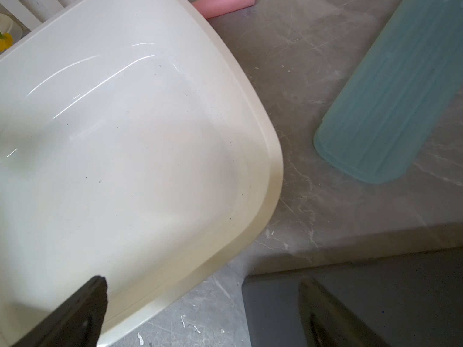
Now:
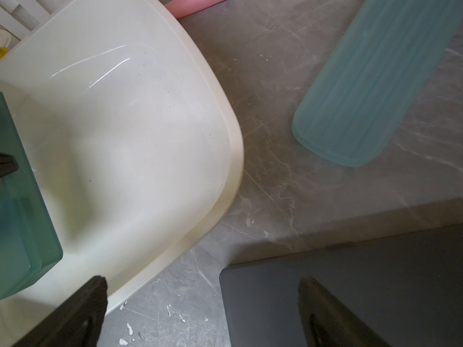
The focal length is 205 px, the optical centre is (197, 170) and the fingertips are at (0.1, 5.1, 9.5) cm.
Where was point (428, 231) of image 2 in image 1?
[445, 251]
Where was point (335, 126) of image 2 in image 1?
[357, 142]
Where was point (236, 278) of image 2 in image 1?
[257, 291]
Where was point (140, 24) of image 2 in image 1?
[162, 24]
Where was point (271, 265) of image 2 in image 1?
[291, 278]
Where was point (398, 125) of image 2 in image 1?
[420, 147]
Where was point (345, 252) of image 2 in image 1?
[370, 269]
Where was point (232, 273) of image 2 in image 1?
[253, 286]
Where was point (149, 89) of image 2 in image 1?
[165, 91]
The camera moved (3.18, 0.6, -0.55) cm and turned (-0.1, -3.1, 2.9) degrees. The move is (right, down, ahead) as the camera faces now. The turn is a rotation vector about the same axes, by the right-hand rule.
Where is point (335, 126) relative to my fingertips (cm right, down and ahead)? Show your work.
In image 1: (357, 142)
Lens distortion: small
Without the rotation = (357, 142) rotated by (0.1, 3.1, -2.9) degrees = (374, 132)
Parallax in x = 374 - 335 = 39 px
Pixels from centre = 374 - 197 = 177 px
Depth = (focal length * move right - pixels from centre * move ahead) / parallax = (205 * 3.18 - 177 * (-0.55)) / 39 = (651.9 - (-97.35)) / 39 = 749.25 / 39 = 19.2 cm
Right of the camera: about 12.9 cm
Down from the camera: about -3.9 cm
From the fingertips = (right, down, depth) - fingertips = (12.9, -3.9, 19.2) - (0.1, 5.1, 9.5) = (12.8, -9.0, 9.7) cm
Between the fingers? no
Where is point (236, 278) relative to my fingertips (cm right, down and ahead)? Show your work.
In image 1: (257, 291)
Lens distortion: small
Without the rotation = (257, 291) rotated by (0.1, 3.1, -2.9) degrees = (275, 289)
Parallax in x = 275 - 236 = 39 px
Pixels from centre = 275 - 197 = 78 px
Depth = (focal length * move right - pixels from centre * move ahead) / parallax = (205 * 3.18 - 78 * (-0.55)) / 39 = (651.9 - (-42.9)) / 39 = 694.8 / 39 = 17.8 cm
Right of the camera: about 3.3 cm
Down from the camera: about 8.7 cm
From the fingertips = (right, down, depth) - fingertips = (3.3, 8.7, 17.8) - (0.1, 5.1, 9.5) = (3.2, 3.6, 8.3) cm
Between the fingers? no
